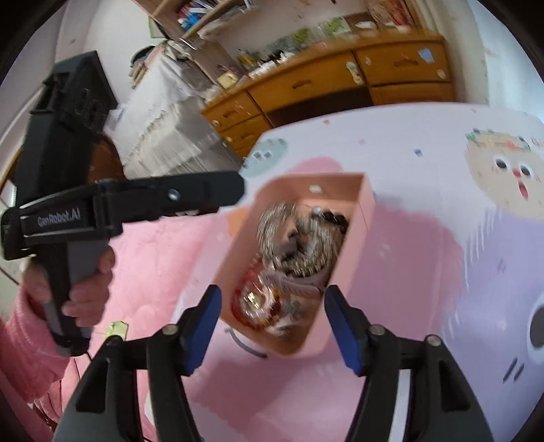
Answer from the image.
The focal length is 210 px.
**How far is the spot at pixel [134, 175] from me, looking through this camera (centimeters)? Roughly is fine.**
Depth: 173 cm.

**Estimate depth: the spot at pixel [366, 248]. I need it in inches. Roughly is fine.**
I'd say 8 in.

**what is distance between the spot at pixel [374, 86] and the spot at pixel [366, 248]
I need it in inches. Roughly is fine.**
~28 in

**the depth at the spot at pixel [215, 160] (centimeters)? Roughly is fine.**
The spot at pixel [215, 160] sits about 118 cm away.

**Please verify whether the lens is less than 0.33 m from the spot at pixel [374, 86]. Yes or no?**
No

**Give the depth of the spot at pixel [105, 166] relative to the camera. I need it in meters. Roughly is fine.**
Estimated at 2.29 m.

